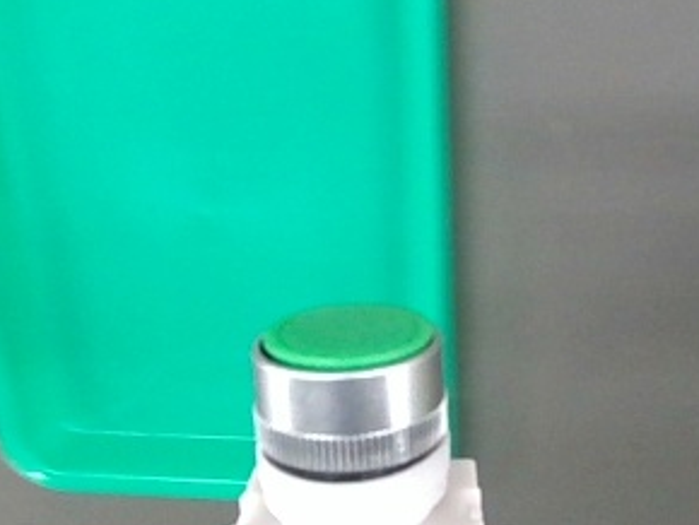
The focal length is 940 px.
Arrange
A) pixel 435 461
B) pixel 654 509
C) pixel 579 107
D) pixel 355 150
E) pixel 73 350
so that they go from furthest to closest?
1. pixel 73 350
2. pixel 654 509
3. pixel 355 150
4. pixel 579 107
5. pixel 435 461

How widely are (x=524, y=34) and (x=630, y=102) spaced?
0.201 ft

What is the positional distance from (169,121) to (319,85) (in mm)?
83

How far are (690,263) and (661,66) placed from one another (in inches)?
4.05

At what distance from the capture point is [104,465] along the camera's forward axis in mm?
559

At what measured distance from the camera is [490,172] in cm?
47.1

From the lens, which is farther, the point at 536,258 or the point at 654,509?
the point at 654,509

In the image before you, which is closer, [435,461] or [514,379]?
[435,461]

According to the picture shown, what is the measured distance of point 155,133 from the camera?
1.634ft

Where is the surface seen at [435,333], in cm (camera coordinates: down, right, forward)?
(1.1, 1.4, 14.6)

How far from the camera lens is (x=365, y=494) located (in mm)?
133

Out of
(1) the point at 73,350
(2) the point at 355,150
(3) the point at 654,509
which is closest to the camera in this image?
(2) the point at 355,150

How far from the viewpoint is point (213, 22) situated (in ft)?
1.545

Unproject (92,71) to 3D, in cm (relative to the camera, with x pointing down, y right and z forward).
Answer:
(-9.8, -13.1, 49.3)

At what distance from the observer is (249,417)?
1.806ft

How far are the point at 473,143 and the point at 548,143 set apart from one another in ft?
0.122

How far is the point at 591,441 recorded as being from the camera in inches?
20.25

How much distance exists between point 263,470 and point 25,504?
0.519 metres

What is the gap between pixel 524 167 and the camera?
0.467 metres

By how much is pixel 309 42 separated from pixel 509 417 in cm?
23.1

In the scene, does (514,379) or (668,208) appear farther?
(514,379)

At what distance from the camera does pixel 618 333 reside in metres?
0.488

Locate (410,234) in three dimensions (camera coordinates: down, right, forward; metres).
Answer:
(-0.014, 0.031, 0.465)
